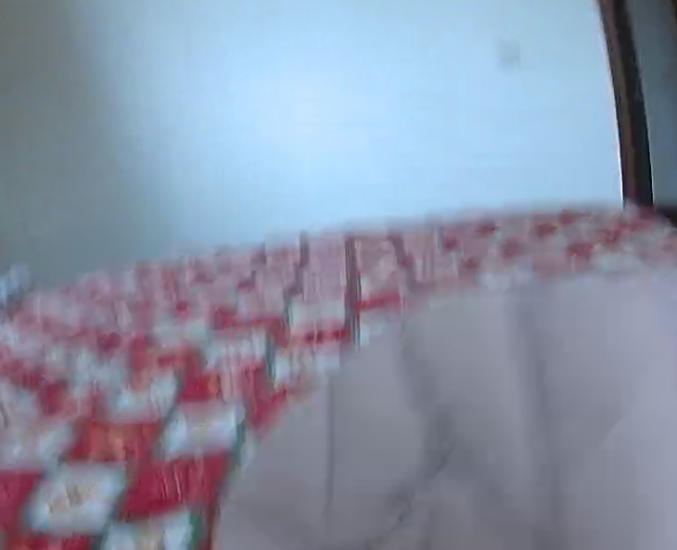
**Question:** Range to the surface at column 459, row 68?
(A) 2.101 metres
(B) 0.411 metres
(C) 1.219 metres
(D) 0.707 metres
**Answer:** (A)

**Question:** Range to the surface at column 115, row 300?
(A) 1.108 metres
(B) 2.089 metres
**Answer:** (A)

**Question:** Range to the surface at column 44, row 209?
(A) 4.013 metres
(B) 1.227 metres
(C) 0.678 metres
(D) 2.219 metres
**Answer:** (D)

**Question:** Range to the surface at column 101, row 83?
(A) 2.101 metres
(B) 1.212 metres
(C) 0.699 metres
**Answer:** (A)

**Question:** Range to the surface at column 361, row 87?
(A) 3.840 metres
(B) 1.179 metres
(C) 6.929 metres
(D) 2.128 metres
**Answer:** (D)

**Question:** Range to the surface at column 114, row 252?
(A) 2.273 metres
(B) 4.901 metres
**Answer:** (A)

